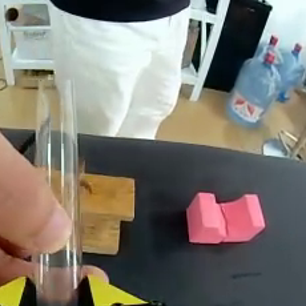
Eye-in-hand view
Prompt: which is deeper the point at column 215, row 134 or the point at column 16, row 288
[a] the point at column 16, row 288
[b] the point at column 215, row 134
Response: [b] the point at column 215, row 134

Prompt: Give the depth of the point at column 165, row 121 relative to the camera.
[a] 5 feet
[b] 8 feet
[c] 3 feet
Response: [a] 5 feet

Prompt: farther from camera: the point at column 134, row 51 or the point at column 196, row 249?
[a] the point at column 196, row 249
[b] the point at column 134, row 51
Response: [b] the point at column 134, row 51

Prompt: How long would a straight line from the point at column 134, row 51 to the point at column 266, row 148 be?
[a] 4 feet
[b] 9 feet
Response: [a] 4 feet

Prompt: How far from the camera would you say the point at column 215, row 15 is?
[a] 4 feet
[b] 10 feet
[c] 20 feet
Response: [a] 4 feet

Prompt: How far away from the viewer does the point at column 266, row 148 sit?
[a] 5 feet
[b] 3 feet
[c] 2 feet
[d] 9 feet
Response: [a] 5 feet

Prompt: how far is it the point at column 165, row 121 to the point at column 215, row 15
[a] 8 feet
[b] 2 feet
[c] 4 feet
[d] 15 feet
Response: [b] 2 feet

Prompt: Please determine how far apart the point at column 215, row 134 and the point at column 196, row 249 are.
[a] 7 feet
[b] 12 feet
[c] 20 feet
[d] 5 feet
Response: [d] 5 feet

